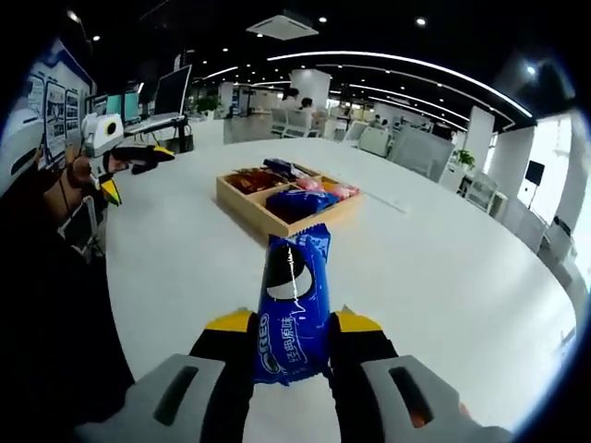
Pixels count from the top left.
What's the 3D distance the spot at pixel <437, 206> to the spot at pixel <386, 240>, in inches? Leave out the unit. 14.7
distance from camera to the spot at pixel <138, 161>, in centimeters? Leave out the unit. 26.9
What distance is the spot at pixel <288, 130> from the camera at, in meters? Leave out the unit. 3.217
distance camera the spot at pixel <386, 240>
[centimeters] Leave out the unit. 32.0
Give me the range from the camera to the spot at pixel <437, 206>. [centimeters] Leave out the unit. 51.2
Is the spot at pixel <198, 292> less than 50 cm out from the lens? Yes.
